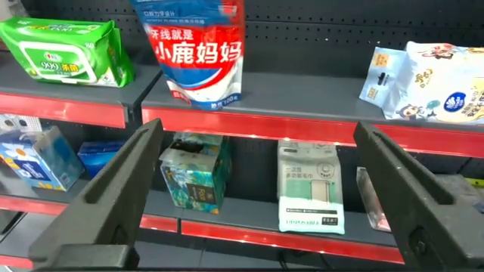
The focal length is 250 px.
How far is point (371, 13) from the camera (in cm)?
56.7
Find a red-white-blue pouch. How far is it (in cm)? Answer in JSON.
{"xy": [197, 57], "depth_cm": 37.4}
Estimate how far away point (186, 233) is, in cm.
71.0
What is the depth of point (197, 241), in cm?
98.5
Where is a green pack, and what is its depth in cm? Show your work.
Position in the image: (64, 53)
Endpoints: (65, 83), (68, 21)
Span in the image = √((68 - 65)² + (83 - 21)²) = 62 px
Real span ≈ 11.3 cm
Distance = focal length × real span / span in the image = 250 × 11.3 / 62 = 45.6 cm
